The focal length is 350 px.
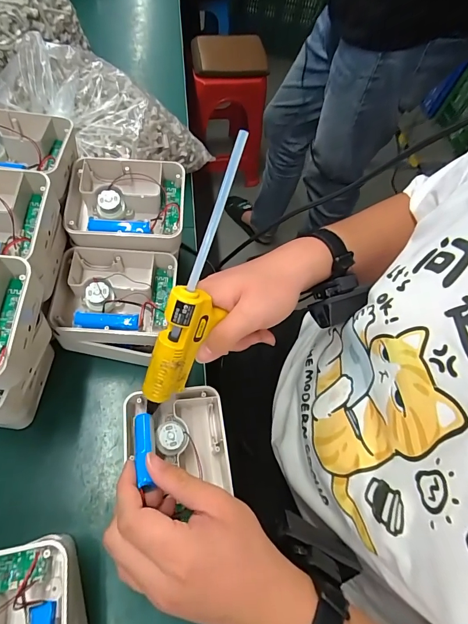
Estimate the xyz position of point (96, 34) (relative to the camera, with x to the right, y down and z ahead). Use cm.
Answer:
(-50.9, -101.9, 114.4)

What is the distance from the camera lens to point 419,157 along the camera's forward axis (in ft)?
6.14

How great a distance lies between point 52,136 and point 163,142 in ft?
0.53

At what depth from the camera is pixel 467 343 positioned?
0.836 feet

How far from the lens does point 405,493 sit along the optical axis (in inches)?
11.68

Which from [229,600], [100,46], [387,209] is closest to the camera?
[229,600]

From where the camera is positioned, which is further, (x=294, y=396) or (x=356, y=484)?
(x=294, y=396)

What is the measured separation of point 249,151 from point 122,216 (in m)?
1.28

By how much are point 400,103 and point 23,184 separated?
70.2 centimetres

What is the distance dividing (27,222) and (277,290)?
243 mm

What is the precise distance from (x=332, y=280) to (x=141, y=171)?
241mm

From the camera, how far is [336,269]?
363 mm

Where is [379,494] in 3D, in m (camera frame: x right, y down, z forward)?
(0.114, 0.147, 0.323)

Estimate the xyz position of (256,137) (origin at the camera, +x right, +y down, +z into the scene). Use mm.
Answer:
(83, -756, 1474)

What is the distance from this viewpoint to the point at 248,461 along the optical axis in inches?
21.08

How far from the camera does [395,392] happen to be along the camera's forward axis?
1.032ft

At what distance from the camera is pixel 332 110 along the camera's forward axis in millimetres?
728

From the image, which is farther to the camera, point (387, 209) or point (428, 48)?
point (428, 48)

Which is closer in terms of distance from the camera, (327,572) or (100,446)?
(327,572)

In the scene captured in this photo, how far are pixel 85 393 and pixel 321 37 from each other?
90.6 centimetres

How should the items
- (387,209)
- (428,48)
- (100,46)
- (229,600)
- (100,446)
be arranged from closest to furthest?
(229,600) → (100,446) → (387,209) → (428,48) → (100,46)

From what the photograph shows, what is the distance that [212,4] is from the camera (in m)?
1.66

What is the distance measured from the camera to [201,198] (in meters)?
1.65
